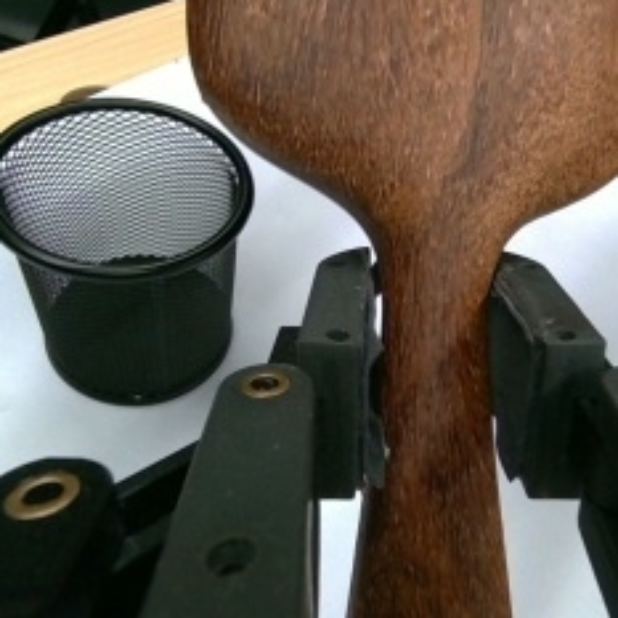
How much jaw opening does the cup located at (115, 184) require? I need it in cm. 8.6 centimeters
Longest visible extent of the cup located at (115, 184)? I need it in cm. 12.5 centimeters
